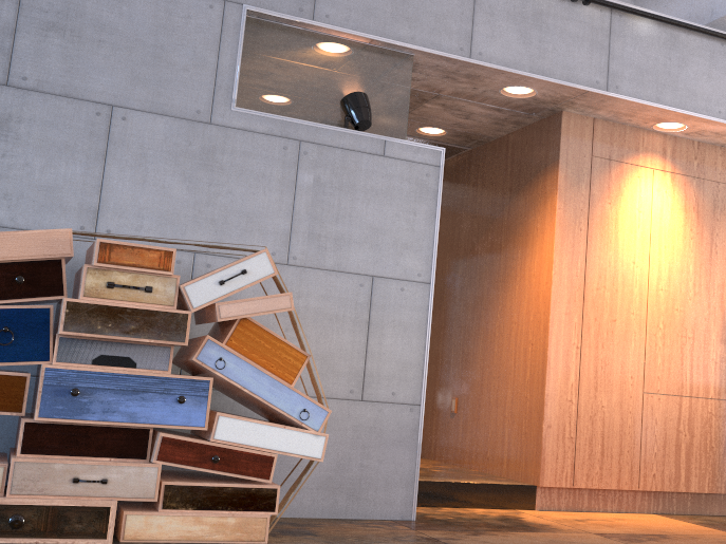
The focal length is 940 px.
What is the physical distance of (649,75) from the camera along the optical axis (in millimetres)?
6097

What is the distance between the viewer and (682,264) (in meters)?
6.67

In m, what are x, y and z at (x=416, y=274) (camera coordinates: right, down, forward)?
(0.31, 0.01, 5.38)

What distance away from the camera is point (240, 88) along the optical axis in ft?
17.1

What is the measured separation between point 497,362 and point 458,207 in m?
1.55

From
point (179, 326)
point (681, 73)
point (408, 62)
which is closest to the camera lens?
point (179, 326)

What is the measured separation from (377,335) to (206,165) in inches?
52.1

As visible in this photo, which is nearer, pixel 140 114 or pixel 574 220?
pixel 140 114

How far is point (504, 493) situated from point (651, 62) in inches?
118

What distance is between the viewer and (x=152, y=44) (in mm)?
4944

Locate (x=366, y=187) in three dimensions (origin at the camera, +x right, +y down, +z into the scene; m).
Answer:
(0.02, -0.48, 5.31)

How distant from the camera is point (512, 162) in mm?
6999

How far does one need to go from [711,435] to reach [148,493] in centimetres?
431

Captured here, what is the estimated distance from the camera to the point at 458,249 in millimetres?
7685

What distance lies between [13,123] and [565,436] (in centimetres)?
389

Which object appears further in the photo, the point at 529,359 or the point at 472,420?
the point at 472,420

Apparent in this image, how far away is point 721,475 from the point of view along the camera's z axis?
6.64 metres

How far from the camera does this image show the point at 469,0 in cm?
565

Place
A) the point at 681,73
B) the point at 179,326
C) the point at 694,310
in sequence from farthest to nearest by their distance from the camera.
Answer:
the point at 694,310 → the point at 681,73 → the point at 179,326

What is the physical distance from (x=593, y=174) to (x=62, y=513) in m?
4.17

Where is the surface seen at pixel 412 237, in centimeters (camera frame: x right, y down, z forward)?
(29, -20, 539)

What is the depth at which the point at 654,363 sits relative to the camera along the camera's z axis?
21.4 ft

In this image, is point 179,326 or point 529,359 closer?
point 179,326
